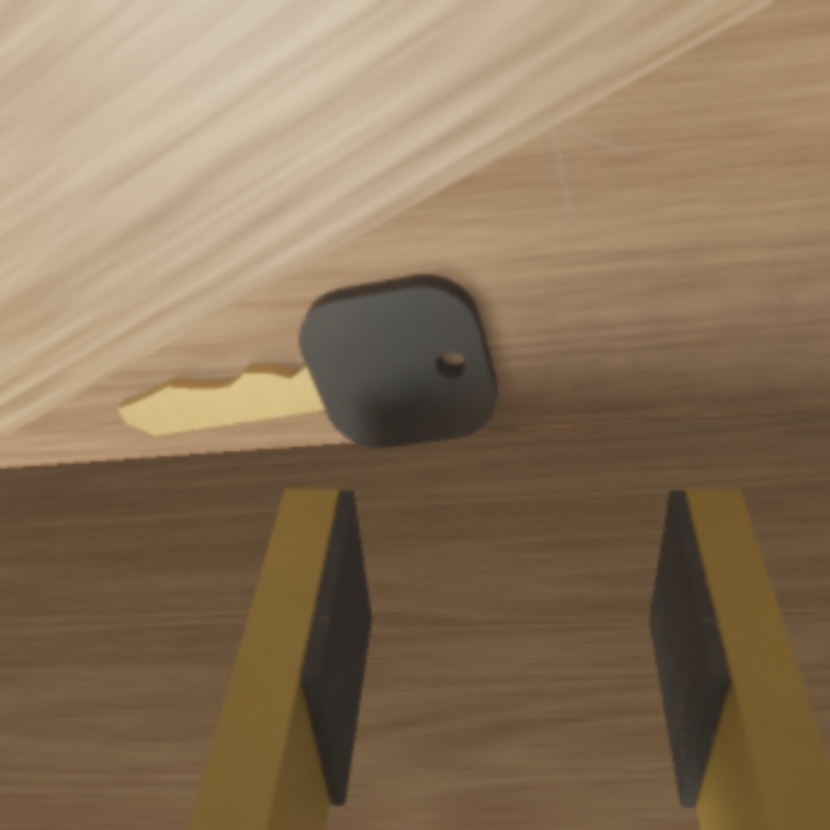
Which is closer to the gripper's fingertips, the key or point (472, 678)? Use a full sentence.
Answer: Comparing the key with point (472, 678), the fingertips are nearer to the key.
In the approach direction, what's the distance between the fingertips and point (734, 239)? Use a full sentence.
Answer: The fingertips would come level with point (734, 239) after a forward move of 1.8 centimetres.
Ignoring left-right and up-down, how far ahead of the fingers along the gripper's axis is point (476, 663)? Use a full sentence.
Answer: The along-axis distance from the fingertips to point (476, 663) works out to 25.0 centimetres.
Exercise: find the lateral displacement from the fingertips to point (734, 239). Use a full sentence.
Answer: The left-right offset of point (734, 239) with respect to the end effector is 2.6 centimetres to the right.
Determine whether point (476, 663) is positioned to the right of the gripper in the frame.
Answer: no
